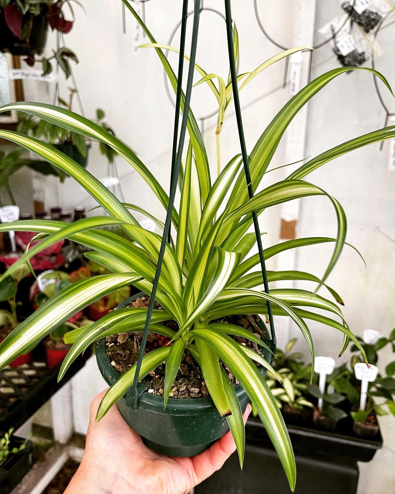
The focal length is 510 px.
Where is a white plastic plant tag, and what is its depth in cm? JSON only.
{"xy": [323, 372], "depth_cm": 84.8}
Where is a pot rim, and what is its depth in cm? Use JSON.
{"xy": [151, 396], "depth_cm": 50.9}
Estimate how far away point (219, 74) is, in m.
0.936
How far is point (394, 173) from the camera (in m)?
0.865
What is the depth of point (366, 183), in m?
0.885
